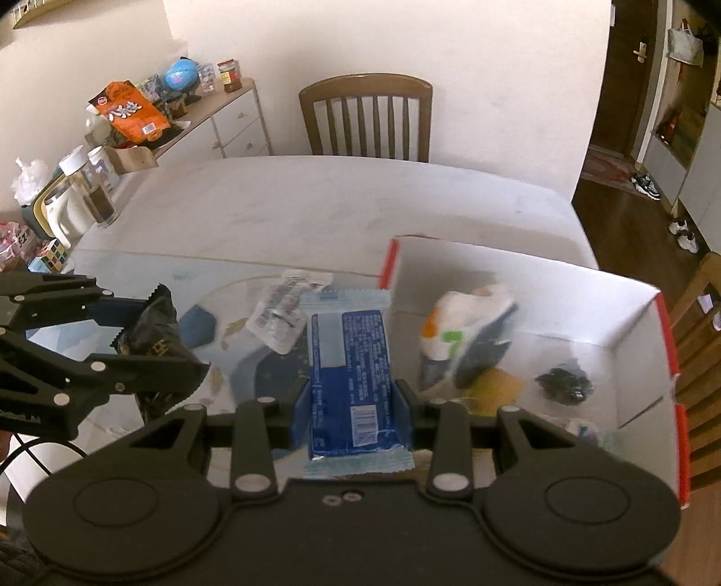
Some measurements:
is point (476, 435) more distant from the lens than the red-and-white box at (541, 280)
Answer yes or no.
No
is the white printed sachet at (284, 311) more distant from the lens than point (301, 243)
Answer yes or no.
No
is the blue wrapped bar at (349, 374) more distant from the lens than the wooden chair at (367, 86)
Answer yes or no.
No
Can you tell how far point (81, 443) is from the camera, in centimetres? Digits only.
28.7
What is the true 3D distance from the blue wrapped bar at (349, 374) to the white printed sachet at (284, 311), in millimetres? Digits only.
250
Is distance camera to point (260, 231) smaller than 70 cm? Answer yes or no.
Yes
